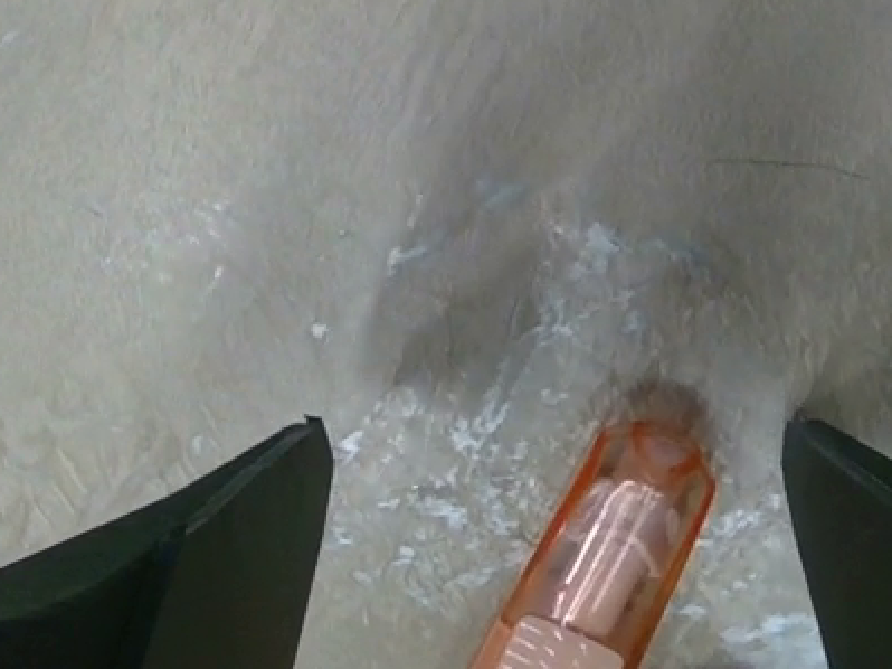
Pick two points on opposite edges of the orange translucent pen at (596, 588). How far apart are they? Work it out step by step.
True size ≈ 2.2 cm
Edge pixels: (533, 555), (657, 621)
Size in the image = sqrt((657 - 533)^2 + (621 - 555)^2) = 140 px
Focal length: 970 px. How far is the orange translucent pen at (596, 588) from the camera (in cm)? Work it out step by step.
Distance from the camera = focal length * true size / size in the image = 970 * 2.2 / 140 = 15.2 cm
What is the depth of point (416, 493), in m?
0.170
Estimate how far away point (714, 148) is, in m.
0.142
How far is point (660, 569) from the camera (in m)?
0.151
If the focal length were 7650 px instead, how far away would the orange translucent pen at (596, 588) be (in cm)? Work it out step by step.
Distance from the camera = focal length * true size / size in the image = 7650 * 2.2 / 140 = 120.2 cm
